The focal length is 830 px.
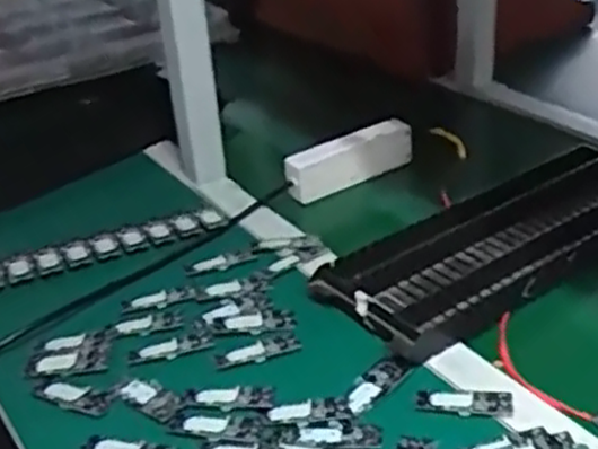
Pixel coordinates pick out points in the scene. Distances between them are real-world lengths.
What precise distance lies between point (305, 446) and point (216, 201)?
1.446 feet

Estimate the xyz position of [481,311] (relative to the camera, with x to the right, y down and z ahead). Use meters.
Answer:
(0.164, 0.079, 0.745)

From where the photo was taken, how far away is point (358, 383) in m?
0.680

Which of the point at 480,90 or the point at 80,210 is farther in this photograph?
the point at 480,90

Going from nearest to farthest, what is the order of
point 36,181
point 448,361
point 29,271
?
point 448,361, point 29,271, point 36,181

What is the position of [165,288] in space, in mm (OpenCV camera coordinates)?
(-132, 63, 829)

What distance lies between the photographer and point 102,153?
4.149 ft

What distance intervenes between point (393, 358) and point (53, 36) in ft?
2.500

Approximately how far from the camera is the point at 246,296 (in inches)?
31.55

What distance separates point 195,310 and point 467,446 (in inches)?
11.90

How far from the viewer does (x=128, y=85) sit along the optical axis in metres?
1.186

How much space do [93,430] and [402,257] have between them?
1.083ft

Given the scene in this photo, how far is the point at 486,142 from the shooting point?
4.171 feet

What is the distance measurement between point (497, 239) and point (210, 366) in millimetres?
335

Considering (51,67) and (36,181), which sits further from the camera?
(36,181)

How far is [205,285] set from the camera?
83.3 centimetres

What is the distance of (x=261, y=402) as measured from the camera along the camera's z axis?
2.206 ft

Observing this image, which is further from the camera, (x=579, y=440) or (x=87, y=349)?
(x=87, y=349)

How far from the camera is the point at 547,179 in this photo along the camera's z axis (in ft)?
3.008

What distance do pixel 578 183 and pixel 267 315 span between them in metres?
0.395

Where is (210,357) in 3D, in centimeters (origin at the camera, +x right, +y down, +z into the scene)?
(-7.7, 11.6, 73.3)

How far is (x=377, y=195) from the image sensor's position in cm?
102.8

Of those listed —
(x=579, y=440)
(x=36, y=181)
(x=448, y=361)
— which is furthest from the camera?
(x=36, y=181)
